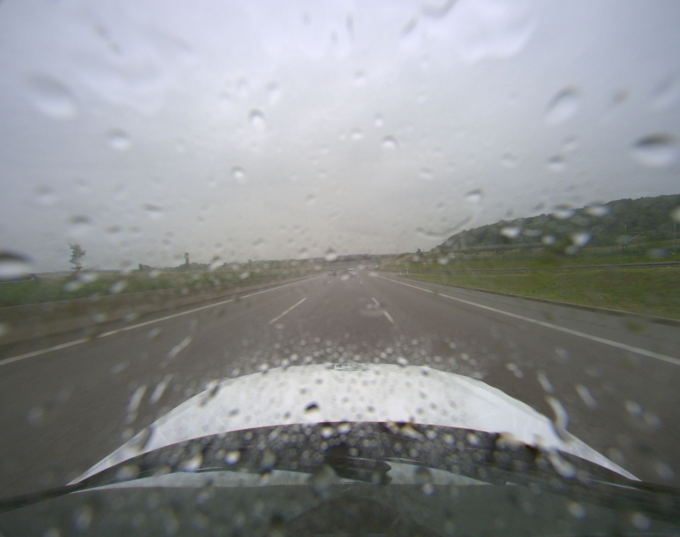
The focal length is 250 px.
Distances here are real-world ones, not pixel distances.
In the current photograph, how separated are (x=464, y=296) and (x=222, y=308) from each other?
36.5ft

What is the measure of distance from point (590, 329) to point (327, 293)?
11598 millimetres

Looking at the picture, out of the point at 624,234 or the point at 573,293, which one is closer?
the point at 573,293

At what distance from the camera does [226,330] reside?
6443mm

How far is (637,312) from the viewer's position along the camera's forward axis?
7.56 meters

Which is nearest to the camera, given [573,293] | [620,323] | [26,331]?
[26,331]

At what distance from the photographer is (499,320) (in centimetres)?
707

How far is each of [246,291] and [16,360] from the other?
1307cm

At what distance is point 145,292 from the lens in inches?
364

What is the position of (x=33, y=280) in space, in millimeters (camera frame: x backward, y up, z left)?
(-6726, -365, 8214)

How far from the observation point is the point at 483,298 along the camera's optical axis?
12.0 m

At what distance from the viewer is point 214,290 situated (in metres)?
13.7

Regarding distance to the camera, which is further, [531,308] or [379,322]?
[531,308]

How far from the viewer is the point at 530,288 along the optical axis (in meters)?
15.5

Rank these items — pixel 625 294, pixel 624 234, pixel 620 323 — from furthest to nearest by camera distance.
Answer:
pixel 624 234 > pixel 625 294 > pixel 620 323

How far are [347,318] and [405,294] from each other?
7.13m

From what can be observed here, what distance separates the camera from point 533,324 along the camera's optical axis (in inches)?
258

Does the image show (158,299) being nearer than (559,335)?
No

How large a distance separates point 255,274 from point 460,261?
4487cm

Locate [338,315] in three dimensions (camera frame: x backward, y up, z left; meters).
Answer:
(-8.25, -1.55, 0.20)

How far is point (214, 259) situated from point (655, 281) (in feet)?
216

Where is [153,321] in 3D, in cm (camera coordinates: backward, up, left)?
(-764, -162, 574)

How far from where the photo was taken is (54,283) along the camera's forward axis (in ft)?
22.7
